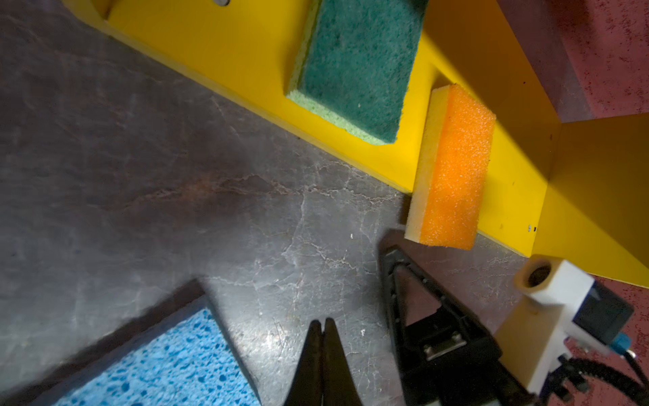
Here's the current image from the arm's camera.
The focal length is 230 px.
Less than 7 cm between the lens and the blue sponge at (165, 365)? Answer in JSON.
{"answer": false}
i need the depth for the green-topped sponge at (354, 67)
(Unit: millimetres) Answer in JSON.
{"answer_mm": 125}
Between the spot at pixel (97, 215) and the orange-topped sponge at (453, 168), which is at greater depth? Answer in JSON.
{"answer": "orange-topped sponge at (453, 168)"}
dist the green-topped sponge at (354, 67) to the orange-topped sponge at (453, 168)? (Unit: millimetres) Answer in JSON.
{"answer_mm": 113}
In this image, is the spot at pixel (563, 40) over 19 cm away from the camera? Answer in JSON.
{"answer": true}
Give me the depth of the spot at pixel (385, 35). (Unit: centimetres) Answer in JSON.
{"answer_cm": 13.3}
